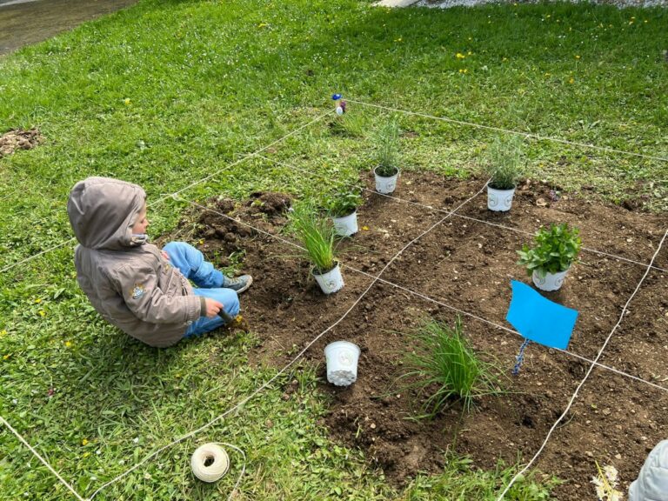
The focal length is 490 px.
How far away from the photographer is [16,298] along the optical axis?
3.36 m

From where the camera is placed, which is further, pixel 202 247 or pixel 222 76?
pixel 222 76

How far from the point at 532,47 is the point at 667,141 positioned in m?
2.35

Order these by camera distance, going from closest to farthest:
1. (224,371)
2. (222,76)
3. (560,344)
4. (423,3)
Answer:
(560,344), (224,371), (222,76), (423,3)

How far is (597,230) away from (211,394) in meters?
2.52

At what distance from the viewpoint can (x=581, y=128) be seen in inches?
164

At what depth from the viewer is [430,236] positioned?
3.25 m

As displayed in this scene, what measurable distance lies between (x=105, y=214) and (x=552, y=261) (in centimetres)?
224

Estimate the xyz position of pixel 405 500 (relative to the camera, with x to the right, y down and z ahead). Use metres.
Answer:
(0.29, 1.00, 1.97)

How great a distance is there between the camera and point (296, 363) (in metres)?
2.59

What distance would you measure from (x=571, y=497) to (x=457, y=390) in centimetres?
58

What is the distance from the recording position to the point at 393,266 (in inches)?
120

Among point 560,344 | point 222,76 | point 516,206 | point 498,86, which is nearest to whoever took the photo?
point 560,344

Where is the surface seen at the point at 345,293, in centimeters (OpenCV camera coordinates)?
(7, 26, 294)

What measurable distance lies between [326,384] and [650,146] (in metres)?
3.16

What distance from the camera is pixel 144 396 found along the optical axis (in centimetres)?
257

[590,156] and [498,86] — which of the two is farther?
[498,86]

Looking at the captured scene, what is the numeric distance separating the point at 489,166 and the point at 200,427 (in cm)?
255

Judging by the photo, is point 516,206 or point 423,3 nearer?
point 516,206

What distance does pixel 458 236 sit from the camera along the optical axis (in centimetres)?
324

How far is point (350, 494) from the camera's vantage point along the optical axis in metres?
2.04

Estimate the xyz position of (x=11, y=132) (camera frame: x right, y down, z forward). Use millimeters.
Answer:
(-3686, -1348, 5625)

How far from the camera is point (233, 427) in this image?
2357 mm
